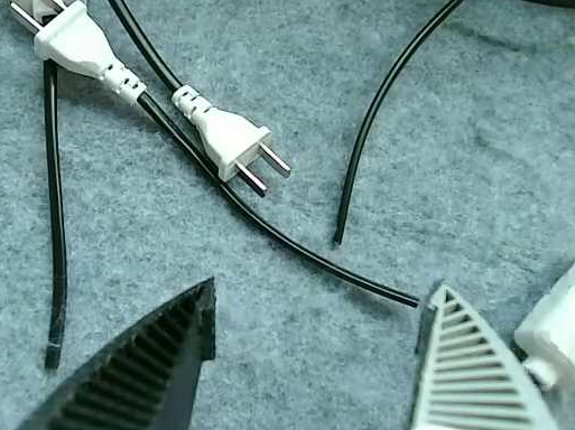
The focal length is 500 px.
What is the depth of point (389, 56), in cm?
21.3
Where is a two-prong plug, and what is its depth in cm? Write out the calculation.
Position in the image: (72, 40)
Opposite edges: (58, 64), (102, 31)
Apparent size = sqrt((102 - 58)**2 + (64 - 31)**2) = 55 px
Real size ~ 2.0 cm
Distance = focal length * real size / apparent size = 500 * 2.0 / 55 = 18.2 cm
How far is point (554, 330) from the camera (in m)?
0.17
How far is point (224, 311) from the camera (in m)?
0.18
